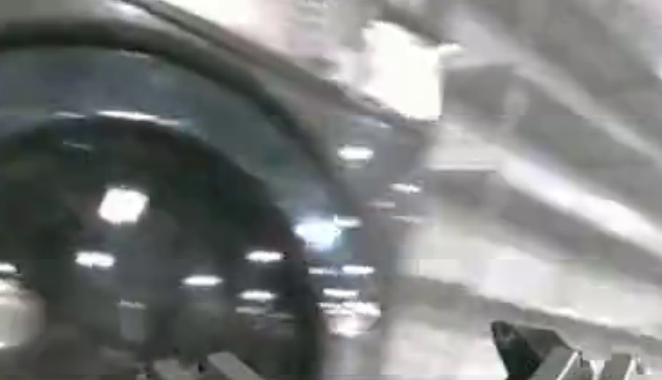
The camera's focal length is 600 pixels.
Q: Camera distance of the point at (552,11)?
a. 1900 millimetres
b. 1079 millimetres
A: a. 1900 millimetres
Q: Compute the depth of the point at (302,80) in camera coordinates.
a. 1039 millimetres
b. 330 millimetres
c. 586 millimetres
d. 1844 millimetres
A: c. 586 millimetres
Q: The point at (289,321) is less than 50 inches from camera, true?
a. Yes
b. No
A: a. Yes
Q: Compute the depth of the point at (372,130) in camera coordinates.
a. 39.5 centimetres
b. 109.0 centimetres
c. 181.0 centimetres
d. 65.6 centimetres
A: d. 65.6 centimetres
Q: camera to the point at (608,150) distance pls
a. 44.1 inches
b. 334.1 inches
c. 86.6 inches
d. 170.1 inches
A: c. 86.6 inches
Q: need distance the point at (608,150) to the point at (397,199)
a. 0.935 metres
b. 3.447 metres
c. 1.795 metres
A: c. 1.795 metres
